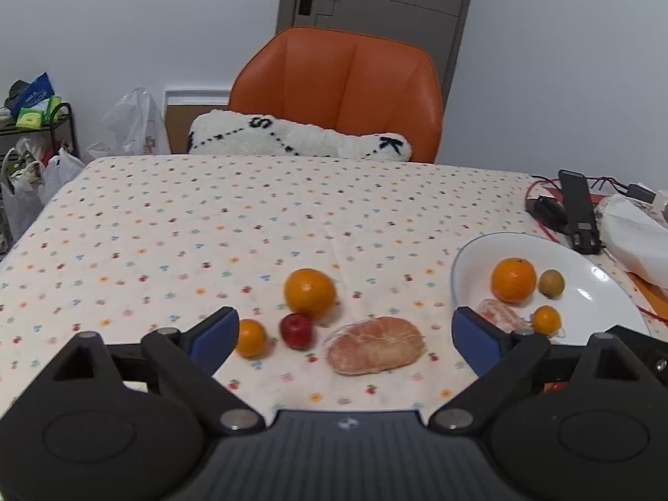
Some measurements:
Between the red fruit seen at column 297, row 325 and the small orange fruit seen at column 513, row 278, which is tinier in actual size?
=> the red fruit
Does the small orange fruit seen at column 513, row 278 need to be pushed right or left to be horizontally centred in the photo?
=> left
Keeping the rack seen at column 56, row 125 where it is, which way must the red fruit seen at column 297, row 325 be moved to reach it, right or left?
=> left
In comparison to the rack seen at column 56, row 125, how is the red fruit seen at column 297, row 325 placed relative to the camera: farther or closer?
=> closer
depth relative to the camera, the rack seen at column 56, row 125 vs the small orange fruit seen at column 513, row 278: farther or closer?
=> farther
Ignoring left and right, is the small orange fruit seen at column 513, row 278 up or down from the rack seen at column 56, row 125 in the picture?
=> down
